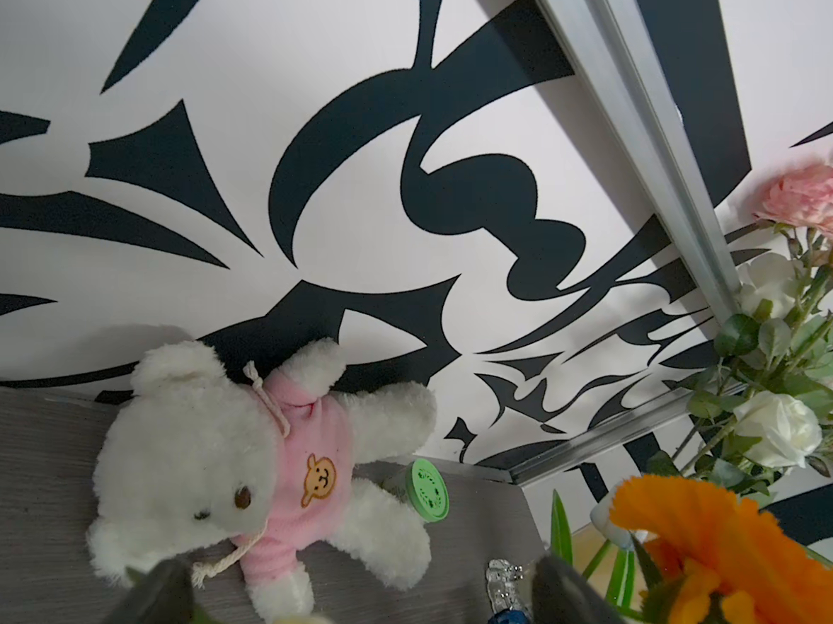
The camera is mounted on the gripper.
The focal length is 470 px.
Suppose the frame were flipped horizontally; would the teddy bear seen at (223,461) then be leftward of the sunflower seen at (809,623)?
A: no B: yes
Answer: A
If the sunflower seen at (809,623) and the teddy bear seen at (223,461) were slid sideways until both sat on one line of sight from the camera, which would be hidden behind the other, the teddy bear seen at (223,461) or the sunflower seen at (809,623)?
A: the teddy bear B: the sunflower
Answer: A
If a depth map placed the sunflower seen at (809,623) at the distance where the teddy bear seen at (223,461) really is, would the mapped distance for the sunflower seen at (809,623) be too low or too high?
A: too low B: too high
Answer: B
Suppose the sunflower seen at (809,623) gets bumped leftward in the photo. Does that move it toward the centre?
A: yes B: no
Answer: A
